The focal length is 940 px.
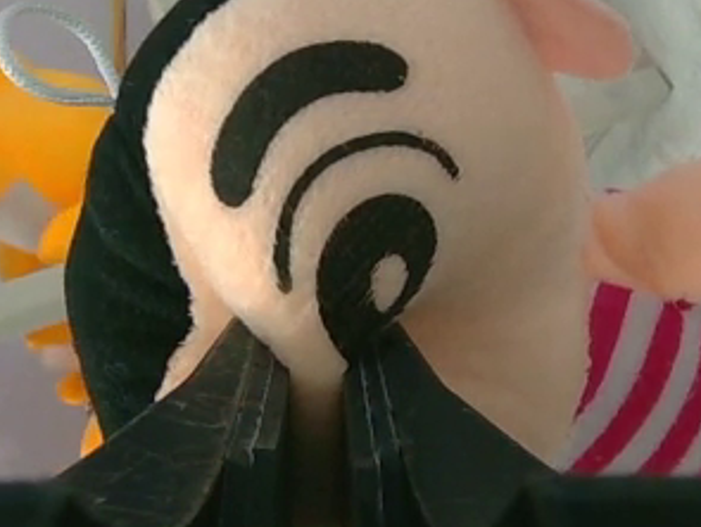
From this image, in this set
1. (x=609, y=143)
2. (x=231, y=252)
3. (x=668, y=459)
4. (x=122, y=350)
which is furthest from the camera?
(x=609, y=143)

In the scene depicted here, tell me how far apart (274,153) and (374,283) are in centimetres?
2.1

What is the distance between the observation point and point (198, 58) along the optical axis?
0.128 metres

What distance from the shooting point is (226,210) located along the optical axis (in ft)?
0.399

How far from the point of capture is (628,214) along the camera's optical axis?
0.167 m

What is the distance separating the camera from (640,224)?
166mm

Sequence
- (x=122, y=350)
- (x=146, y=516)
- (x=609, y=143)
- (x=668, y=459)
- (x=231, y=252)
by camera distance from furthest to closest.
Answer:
1. (x=609, y=143)
2. (x=668, y=459)
3. (x=122, y=350)
4. (x=231, y=252)
5. (x=146, y=516)

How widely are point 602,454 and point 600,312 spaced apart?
29mm

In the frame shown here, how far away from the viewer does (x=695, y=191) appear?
0.167m

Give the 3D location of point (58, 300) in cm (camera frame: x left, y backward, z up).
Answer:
(9.9, -31.5, -1.2)

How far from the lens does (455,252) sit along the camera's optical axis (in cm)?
13.0

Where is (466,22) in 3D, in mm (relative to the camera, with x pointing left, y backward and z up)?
(-16, -128, 33)

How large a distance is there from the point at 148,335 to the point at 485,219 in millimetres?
55

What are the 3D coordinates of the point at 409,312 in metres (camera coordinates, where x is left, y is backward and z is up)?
(-0.008, -0.132, -0.007)

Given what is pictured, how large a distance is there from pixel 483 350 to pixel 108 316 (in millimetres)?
59

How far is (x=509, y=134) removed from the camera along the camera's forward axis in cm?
12.9

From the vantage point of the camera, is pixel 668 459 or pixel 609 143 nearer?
pixel 668 459

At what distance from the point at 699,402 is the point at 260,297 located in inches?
3.97

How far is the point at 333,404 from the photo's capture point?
12.2cm

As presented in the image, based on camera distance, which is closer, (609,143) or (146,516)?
(146,516)

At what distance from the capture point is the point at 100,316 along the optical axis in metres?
0.150

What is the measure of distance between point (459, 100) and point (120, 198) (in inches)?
2.15
